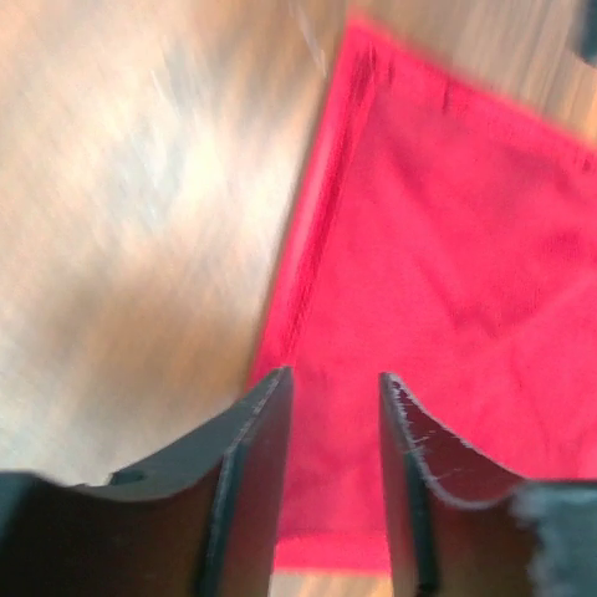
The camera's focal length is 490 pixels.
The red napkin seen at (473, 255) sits 12 cm from the gripper's fingertips.
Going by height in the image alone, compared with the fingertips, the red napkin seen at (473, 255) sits higher.
